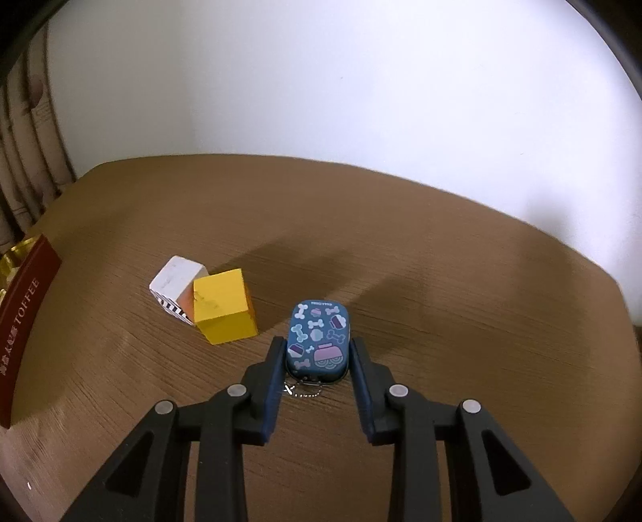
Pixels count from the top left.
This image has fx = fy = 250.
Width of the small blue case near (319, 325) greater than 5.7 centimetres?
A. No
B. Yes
A.
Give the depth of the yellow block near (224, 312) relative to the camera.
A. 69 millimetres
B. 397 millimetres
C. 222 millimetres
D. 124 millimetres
D.
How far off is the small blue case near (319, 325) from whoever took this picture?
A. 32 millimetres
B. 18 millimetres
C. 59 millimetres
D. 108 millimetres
D.
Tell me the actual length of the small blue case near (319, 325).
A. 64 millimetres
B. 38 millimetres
B.
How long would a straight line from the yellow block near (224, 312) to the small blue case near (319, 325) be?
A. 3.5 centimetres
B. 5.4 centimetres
B.
